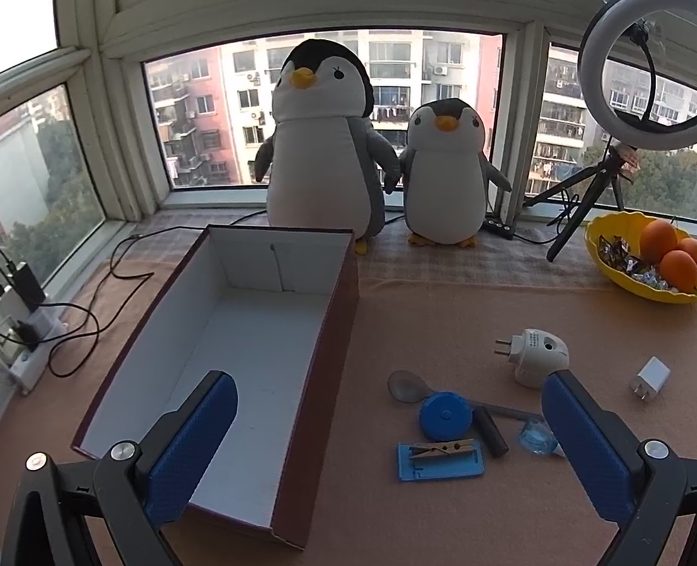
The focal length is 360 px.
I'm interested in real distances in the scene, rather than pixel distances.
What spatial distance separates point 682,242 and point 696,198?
0.757ft

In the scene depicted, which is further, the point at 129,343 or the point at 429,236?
the point at 429,236

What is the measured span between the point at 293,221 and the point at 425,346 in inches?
9.87

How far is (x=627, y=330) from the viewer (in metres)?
0.361

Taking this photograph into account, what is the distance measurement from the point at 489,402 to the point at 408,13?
0.482 m

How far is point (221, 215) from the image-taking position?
0.627 m

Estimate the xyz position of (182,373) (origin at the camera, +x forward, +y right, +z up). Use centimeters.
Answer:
(37.5, -19.2, -10.4)

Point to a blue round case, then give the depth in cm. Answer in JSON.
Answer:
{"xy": [446, 416], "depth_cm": 30.5}

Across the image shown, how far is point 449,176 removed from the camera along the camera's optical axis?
44.7cm

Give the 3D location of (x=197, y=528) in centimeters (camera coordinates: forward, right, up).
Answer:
(24.5, -13.9, -21.5)

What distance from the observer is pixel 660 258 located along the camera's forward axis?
0.412m

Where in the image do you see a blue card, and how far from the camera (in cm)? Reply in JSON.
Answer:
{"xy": [440, 460], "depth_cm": 28.4}

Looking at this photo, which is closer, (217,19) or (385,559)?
(385,559)

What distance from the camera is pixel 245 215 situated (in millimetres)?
622

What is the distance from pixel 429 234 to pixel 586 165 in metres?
0.314

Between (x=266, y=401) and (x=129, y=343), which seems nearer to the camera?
(x=129, y=343)

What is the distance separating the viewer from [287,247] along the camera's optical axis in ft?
1.358

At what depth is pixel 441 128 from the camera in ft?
1.350

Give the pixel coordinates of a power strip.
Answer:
(28, 365)

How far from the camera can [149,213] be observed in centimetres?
65.1
